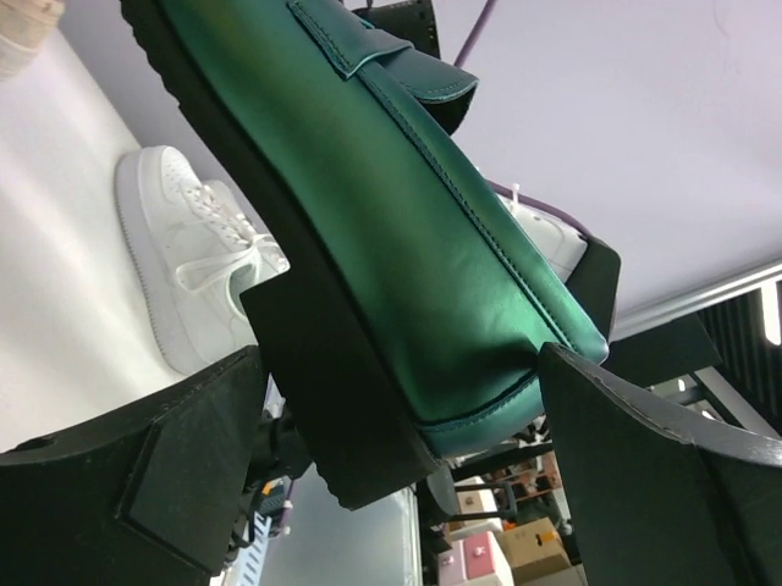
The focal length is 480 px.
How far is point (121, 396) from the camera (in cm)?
42.0
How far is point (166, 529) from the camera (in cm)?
8.8
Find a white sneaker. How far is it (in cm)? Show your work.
Location: (199, 253)
Edge pixels: (138, 270), (258, 234)
Size in pixels = sqrt((258 - 138)^2 + (270 - 234)^2) = 125 px
Real size: about 13.3 cm
Depth = focal length * real size / size in pixels = 480 * 13.3 / 125 = 51.1 cm
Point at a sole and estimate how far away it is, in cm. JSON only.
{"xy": [368, 448], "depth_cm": 15.0}
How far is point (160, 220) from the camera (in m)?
0.509
